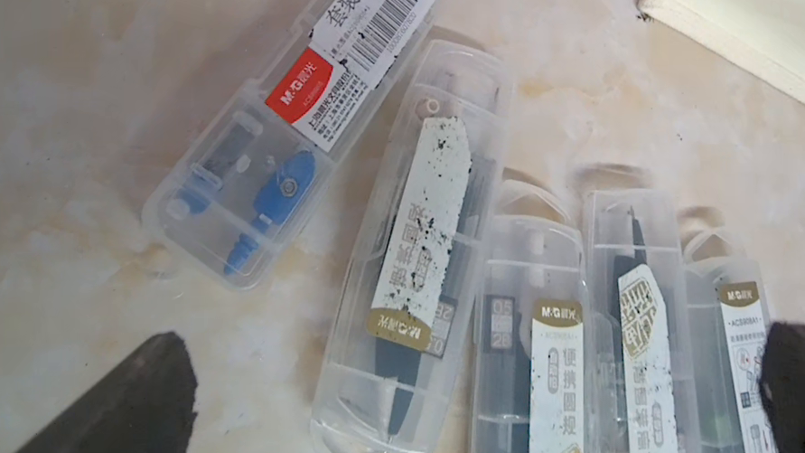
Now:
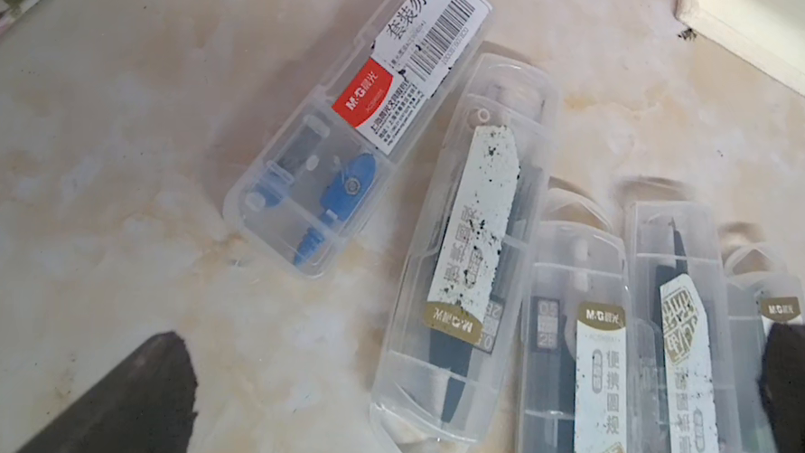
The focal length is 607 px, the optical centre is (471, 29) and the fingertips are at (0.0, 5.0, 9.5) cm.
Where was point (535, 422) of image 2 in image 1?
[488, 428]
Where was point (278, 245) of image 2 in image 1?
[205, 255]
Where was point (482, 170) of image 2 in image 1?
[430, 165]
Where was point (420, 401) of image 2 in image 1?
[365, 414]
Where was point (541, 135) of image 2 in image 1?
[494, 125]
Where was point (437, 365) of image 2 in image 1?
[383, 376]
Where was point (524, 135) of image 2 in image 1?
[476, 125]
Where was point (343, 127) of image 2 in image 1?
[278, 123]
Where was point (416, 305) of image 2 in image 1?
[359, 311]
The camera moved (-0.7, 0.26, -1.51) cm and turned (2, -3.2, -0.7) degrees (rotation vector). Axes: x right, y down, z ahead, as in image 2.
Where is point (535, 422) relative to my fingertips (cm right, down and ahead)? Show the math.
Match in image 1: (488, 428)
Lens distortion: small
Without the rotation = (488, 428) rotated by (-2, 3.2, 0.7) degrees = (518, 461)
Shift in y = 461 - 422 = 39 px
Pixels from centre = 461 - 29 = 432 px
Depth = (focal length * move down - pixels from centre * move ahead) / shift = (607 * 0.26 - 432 * (-1.51)) / 39 = (157.82 - (-652.32)) / 39 = 810.14 / 39 = 20.8 cm
Right of the camera ~ 2.2 cm
Down from the camera ~ 12.6 cm
From the fingertips = (right, down, depth) - fingertips = (2.2, 12.6, 20.8) - (0.0, 5.0, 9.5) = (2.2, 7.6, 11.3) cm
Between the fingers? no
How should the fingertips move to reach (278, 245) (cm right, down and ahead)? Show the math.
Match in image 1: (205, 255)
Lens distortion: small
Without the rotation = (205, 255) rotated by (-2, 3.2, 0.7) degrees = (238, 271)
Shift in x = 238 - 278 = -40 px
Pixels from centre = 238 - 471 = -233 px
Depth = (focal length * move right - pixels from centre * move ahead) / shift = (607 * (-0.7) - (-233) * (-1.51)) / (-40) = (-424.9 - 351.83) / (-40) = -776.73 / (-40) = 19.4 cm
Right of the camera ~ -6.2 cm
Down from the camera ~ 6.5 cm
From the fingertips = (right, down, depth) - fingertips = (-6.2, 6.5, 19.4) - (0.0, 5.0, 9.5) = (-6.2, 1.5, 9.9) cm
Between the fingers? no
